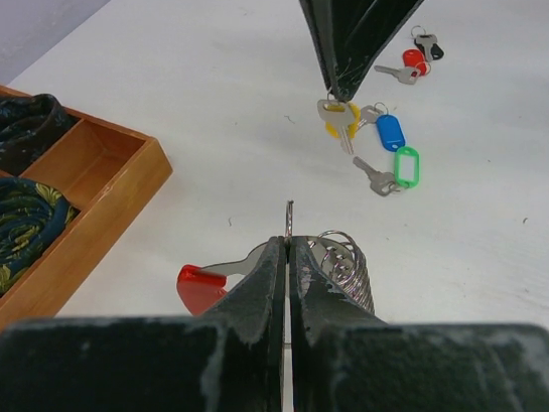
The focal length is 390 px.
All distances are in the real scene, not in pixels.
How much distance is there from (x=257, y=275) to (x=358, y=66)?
155 millimetres

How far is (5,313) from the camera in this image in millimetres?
284

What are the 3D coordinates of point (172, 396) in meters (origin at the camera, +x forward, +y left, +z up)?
(0.031, 0.008, -0.014)

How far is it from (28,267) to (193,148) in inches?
7.22

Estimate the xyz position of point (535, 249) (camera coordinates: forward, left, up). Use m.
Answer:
(0.296, -0.204, -0.034)

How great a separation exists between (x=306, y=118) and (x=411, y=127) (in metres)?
0.108

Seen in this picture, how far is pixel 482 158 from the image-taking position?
0.352 meters

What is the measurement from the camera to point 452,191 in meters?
0.337

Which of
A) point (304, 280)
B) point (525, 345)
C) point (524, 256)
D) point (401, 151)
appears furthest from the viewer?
point (401, 151)

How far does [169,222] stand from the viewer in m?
0.363

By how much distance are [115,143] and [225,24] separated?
0.262 metres

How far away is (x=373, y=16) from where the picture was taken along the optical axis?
0.195 m

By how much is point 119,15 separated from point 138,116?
257mm

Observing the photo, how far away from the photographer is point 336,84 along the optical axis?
218 mm

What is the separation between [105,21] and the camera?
0.602 metres

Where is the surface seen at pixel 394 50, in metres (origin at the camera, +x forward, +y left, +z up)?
(0.459, -0.144, 0.187)

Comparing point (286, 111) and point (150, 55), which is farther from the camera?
point (150, 55)

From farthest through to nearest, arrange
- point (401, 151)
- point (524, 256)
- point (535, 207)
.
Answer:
point (401, 151) → point (535, 207) → point (524, 256)

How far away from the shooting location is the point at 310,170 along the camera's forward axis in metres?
0.373

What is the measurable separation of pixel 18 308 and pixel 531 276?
1.236 ft

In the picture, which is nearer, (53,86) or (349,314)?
(349,314)

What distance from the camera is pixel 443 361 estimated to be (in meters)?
0.031
